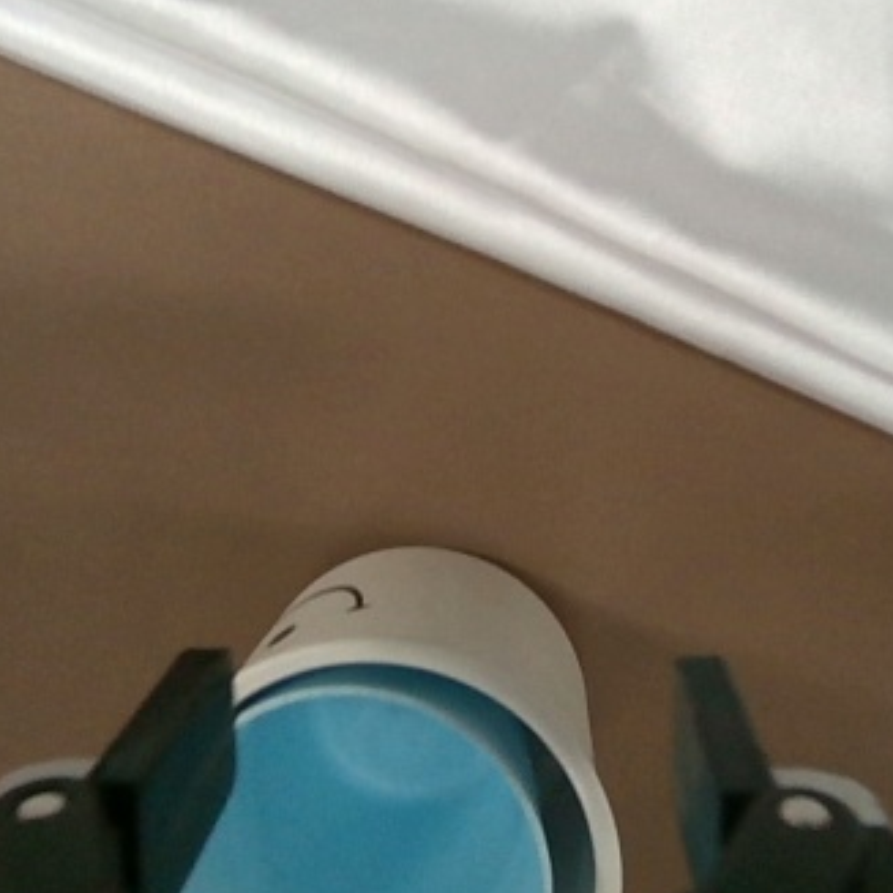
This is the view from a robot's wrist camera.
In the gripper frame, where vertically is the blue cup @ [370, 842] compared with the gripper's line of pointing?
Go 4.6 centimeters down.
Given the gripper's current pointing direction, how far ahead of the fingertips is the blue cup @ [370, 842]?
Around 4.5 centimeters to go.
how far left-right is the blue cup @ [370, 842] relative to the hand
2.0 centimeters left to line up with the blue cup @ [370, 842].
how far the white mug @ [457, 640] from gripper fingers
4.3 centimeters away.
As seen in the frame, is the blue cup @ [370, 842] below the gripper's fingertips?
Yes.
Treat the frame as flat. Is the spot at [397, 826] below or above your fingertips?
The spot at [397, 826] appears below the fingertips in the frame.
